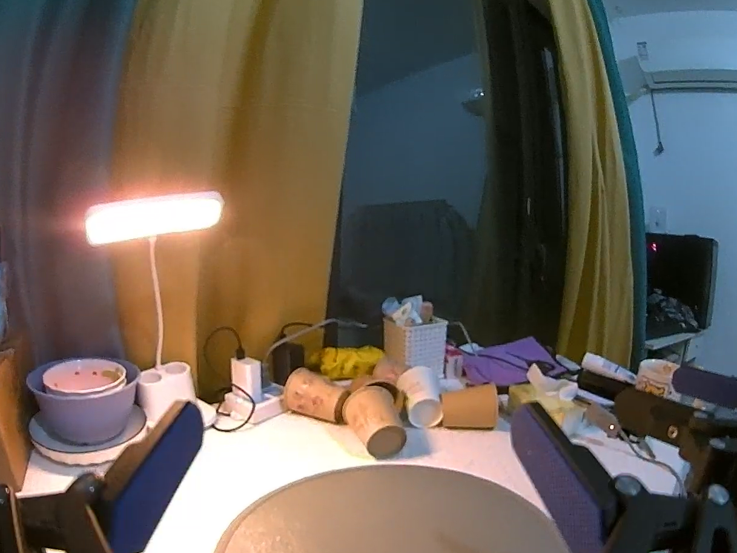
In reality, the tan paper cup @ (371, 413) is 5.8 cm wide.
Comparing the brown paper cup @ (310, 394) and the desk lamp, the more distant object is the brown paper cup.
